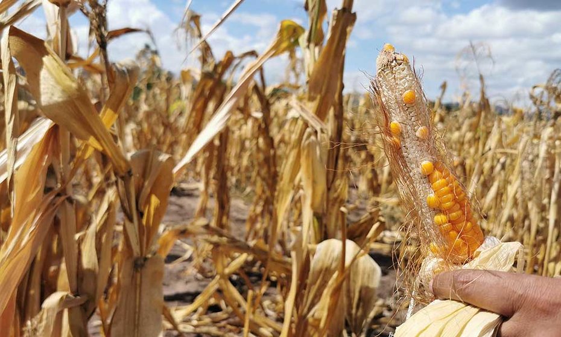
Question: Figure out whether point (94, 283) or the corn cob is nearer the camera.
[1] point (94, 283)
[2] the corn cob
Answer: 2

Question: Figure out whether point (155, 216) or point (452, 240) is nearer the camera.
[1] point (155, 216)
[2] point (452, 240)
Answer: 2

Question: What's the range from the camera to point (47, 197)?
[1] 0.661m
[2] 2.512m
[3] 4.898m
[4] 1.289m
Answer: 1

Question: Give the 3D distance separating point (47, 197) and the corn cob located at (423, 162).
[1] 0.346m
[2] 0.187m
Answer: 1

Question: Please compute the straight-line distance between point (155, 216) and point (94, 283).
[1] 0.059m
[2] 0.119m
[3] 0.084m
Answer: 3

